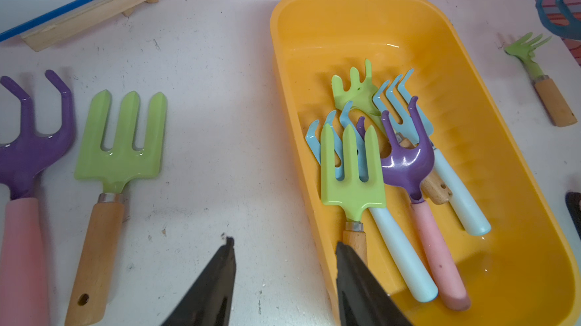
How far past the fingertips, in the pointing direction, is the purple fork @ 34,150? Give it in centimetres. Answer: Approximately 10.7 centimetres
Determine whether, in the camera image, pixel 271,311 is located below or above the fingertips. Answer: Below
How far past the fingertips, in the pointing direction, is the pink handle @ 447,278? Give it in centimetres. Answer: Approximately 7.6 centimetres
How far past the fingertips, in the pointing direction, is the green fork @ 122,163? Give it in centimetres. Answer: Approximately 11.3 centimetres
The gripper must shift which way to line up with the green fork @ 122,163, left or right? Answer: Left
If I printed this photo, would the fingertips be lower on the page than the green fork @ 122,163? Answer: Yes
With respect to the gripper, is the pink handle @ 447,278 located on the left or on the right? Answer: Right
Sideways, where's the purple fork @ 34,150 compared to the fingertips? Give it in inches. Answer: Left 8.7 inches
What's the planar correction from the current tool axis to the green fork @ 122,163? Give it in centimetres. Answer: Left 15.2 centimetres; down 3.2 centimetres
